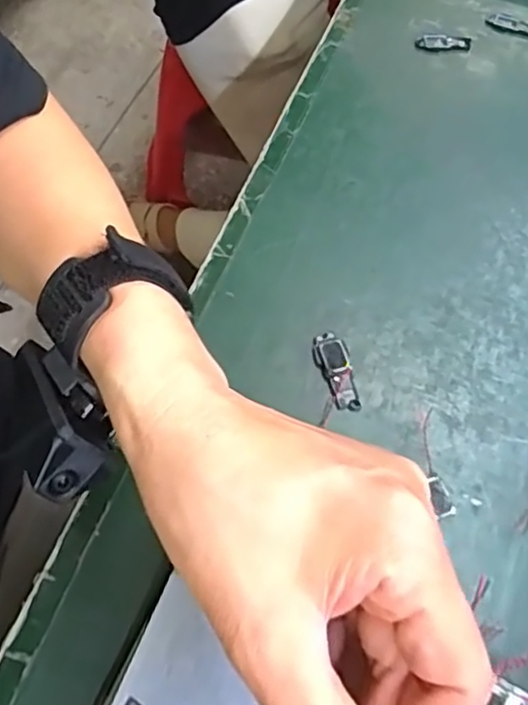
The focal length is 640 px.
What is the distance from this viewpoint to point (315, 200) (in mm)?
376

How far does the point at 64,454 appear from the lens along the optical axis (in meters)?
0.259

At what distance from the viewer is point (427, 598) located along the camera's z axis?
0.196m

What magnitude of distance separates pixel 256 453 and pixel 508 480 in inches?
6.53

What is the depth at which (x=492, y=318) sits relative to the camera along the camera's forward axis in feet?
1.162

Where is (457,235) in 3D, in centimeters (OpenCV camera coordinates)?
(11.2, -7.1, 37.1)

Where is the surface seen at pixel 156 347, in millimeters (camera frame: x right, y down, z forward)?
(-38, -5, 233)

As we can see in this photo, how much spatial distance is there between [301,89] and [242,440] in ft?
0.941

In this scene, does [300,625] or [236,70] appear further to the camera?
[236,70]

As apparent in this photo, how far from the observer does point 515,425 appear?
13.15 inches

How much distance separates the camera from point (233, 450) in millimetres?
208

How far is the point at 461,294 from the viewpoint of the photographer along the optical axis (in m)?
0.357

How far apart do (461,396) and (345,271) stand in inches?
3.35

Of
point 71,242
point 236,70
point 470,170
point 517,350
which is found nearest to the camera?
point 71,242

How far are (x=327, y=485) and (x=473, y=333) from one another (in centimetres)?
18.0

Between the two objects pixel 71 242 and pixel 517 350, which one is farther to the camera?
pixel 517 350

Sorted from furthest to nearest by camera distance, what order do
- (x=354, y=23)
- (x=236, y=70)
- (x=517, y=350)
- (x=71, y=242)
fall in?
(x=236, y=70), (x=354, y=23), (x=517, y=350), (x=71, y=242)

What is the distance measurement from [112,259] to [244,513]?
0.341ft

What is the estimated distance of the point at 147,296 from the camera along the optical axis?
0.809 ft

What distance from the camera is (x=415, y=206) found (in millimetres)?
379

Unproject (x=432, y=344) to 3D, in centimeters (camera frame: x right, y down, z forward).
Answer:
(8.7, -0.9, 34.5)

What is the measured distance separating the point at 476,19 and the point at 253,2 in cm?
31.8
